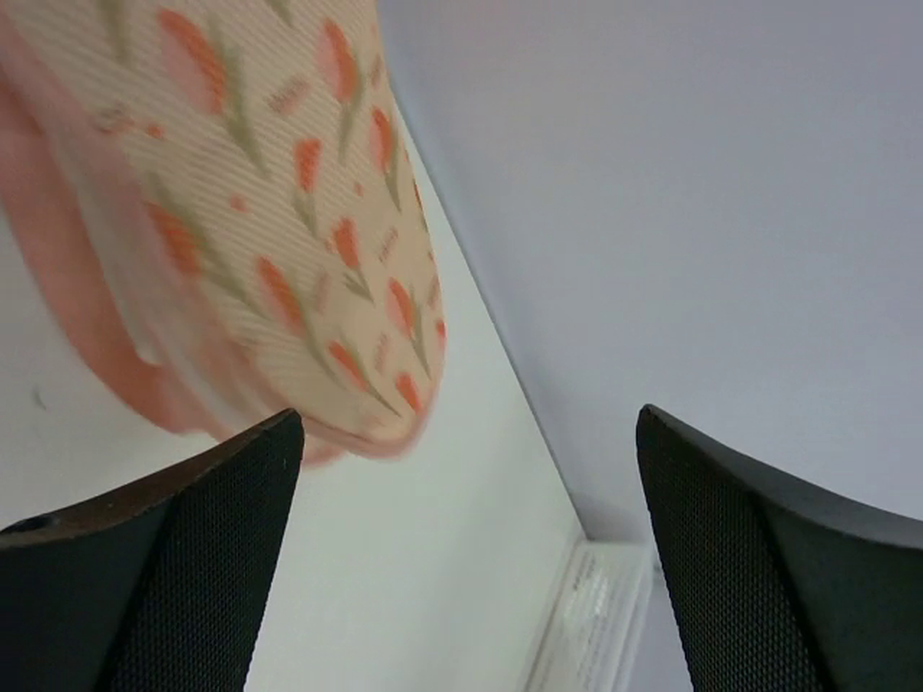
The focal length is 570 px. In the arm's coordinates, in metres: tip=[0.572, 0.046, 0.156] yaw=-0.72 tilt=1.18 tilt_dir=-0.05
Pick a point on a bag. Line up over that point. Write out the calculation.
Bag: pixel (209, 198)
Where the gripper would land: (142, 354)
Error right in the image ≈ 0.031 m
Error up in the image ≈ 0.057 m
Image right, in the arm's axes = (cos(yaw), sin(yaw)) = (cos(-0.72), sin(-0.72)) = (0.752, -0.659)
Image up, in the arm's axes = (-sin(yaw), cos(yaw)) = (0.659, 0.752)
Move = error right × image right + error up × image up = 0.031 × (0.752, -0.659) + 0.057 × (0.659, 0.752) = (0.061, 0.022) m
Goal = tip + move = (0.572, 0.046) + (0.061, 0.022) = (0.633, 0.068) m
Length of the move = √(0.061² + 0.022²) = 0.065 m
Lined up before moving (within 0.02 m)? 0.065 ≥ 0.02, so no
